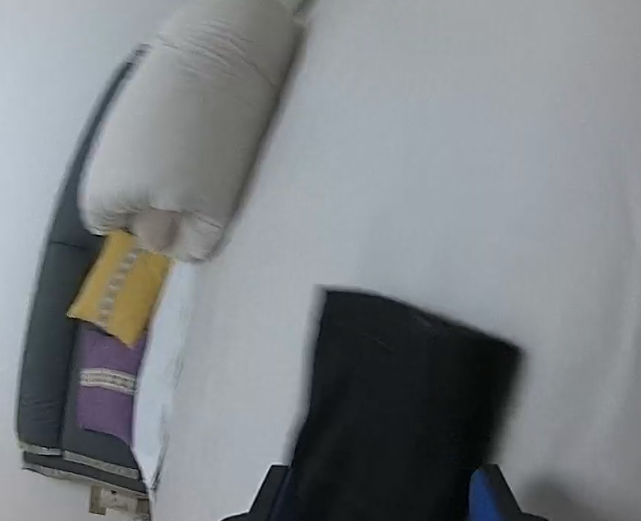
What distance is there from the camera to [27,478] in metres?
1.749

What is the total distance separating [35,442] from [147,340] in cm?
77.7

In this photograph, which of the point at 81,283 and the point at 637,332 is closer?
the point at 637,332

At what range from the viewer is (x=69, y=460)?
1.716m

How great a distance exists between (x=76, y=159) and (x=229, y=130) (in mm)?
1420

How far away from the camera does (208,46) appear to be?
0.900 metres

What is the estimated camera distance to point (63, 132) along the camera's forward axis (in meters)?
1.997

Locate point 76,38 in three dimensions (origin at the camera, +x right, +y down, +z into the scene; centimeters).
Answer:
(-129.7, -122.3, 204.8)

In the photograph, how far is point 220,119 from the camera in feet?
2.984

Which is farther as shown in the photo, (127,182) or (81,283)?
(81,283)

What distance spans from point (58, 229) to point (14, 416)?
875 mm

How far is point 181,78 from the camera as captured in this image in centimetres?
89.7

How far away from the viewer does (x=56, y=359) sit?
1768 millimetres

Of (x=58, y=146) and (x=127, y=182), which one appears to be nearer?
(x=127, y=182)

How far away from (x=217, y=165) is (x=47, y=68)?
182.4cm

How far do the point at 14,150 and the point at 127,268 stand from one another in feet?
3.254

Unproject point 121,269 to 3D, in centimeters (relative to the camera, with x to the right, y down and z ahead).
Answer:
(-77.4, 0.6, 171.7)

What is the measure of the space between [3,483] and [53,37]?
2224mm

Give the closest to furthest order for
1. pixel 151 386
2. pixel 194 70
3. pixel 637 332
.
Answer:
1. pixel 637 332
2. pixel 194 70
3. pixel 151 386

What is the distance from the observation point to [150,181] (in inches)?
36.27

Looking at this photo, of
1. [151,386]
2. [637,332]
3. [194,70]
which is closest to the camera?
[637,332]

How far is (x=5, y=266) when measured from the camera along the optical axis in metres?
1.850

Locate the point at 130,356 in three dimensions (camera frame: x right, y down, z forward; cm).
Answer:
(-71.7, 32.6, 163.7)
